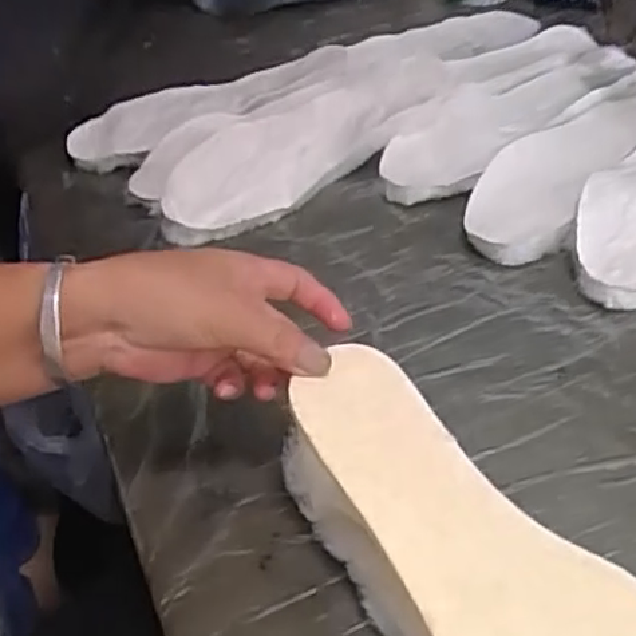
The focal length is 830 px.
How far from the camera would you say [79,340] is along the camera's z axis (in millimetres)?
402

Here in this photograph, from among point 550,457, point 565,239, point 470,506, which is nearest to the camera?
point 470,506

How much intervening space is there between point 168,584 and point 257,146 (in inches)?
15.11

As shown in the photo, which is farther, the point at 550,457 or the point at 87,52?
the point at 87,52

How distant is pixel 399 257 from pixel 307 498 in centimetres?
23.0

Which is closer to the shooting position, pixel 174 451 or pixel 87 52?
pixel 174 451

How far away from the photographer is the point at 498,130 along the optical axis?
2.253ft

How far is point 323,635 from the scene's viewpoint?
0.401 meters

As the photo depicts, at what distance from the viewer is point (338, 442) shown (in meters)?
0.401

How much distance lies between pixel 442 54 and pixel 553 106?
0.482 ft

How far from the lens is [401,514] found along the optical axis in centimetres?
37.7

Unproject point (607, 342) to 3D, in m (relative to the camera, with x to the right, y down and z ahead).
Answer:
(0.189, 0.016, 0.528)

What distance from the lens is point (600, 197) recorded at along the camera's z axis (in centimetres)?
60.0

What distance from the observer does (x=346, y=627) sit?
0.403 metres

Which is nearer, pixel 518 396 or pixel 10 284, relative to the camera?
pixel 10 284

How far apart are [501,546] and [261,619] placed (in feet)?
0.431

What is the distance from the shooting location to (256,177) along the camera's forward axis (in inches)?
27.23

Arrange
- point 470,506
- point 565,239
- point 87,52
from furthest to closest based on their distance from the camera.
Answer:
point 87,52
point 565,239
point 470,506

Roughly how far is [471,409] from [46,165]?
48.8cm

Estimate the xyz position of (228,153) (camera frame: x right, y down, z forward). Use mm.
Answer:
(-73, -134, 701)

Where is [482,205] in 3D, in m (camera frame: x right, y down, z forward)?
(0.124, -0.084, 0.621)

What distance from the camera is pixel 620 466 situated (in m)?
0.452

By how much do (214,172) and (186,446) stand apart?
0.892ft
